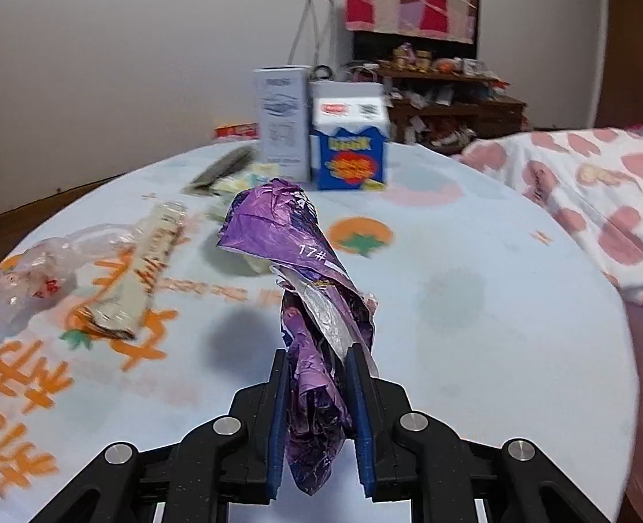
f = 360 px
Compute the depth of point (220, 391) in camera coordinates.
~179 millimetres
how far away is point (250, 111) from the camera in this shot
~1965 millimetres
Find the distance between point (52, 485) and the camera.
~116 millimetres
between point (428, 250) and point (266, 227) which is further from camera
point (428, 250)
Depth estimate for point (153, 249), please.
~270 millimetres
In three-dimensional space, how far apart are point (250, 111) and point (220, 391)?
~2061 millimetres
